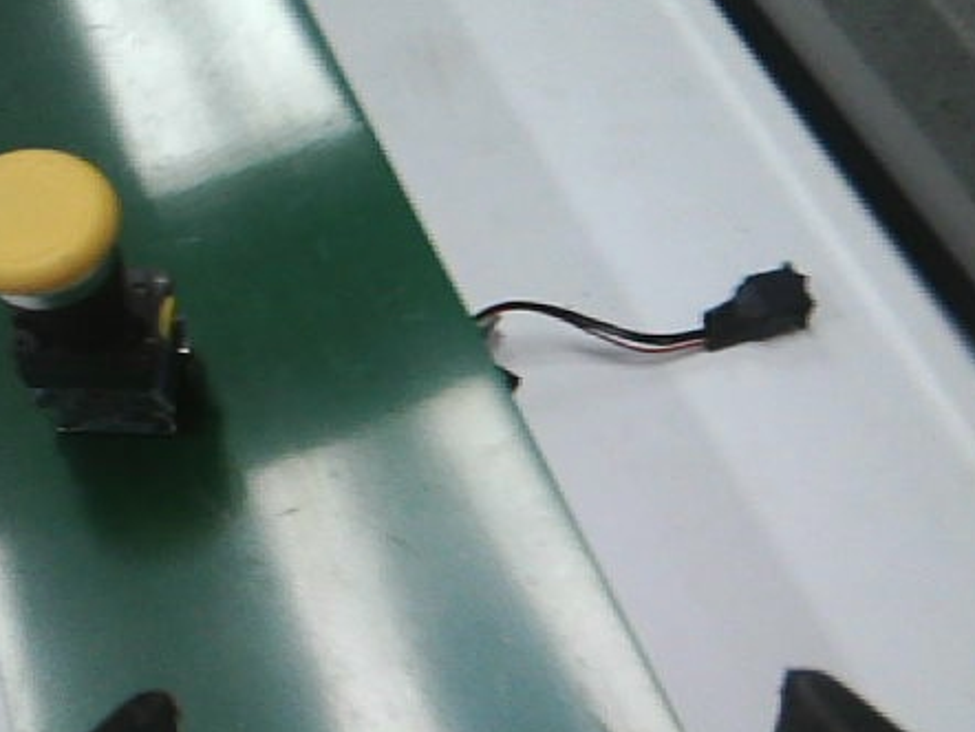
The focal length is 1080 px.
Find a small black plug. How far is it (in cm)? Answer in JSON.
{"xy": [773, 305], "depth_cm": 38.3}
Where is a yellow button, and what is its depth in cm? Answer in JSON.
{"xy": [27, 223], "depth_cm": 21.4}
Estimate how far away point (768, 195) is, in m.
0.42
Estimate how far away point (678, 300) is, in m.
0.40
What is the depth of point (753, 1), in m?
0.46
